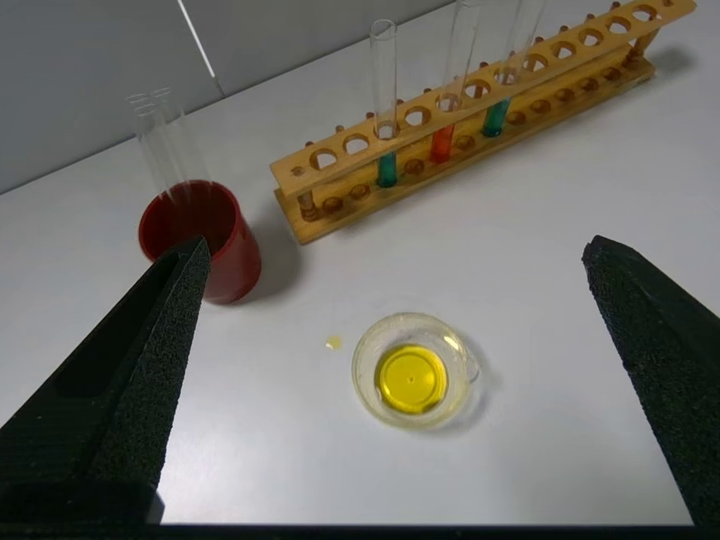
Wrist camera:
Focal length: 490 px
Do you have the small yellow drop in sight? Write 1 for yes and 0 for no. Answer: 1
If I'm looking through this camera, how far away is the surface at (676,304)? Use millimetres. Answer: 92
